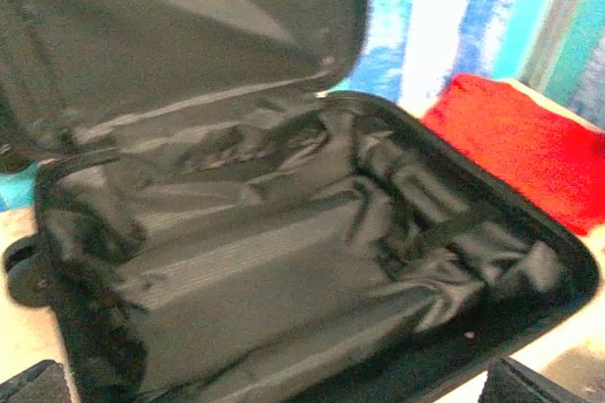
Query: What is the separation between the fingertips and the luggage near <283, 282>, in centimeters? A rough figure will do. Reply in plain English.
Result: The gap is 33 centimeters.
